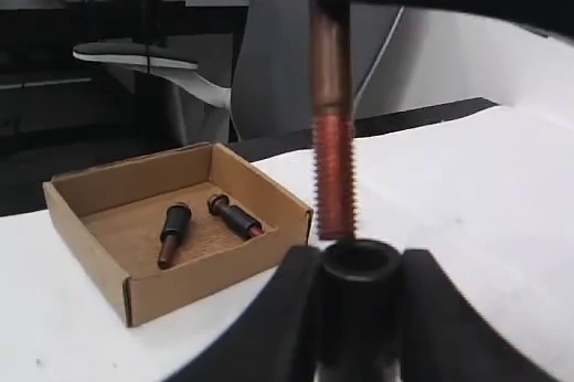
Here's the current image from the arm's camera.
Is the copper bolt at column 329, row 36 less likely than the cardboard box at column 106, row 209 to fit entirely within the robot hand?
no
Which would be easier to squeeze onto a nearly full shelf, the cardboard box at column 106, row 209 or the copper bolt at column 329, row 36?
the copper bolt
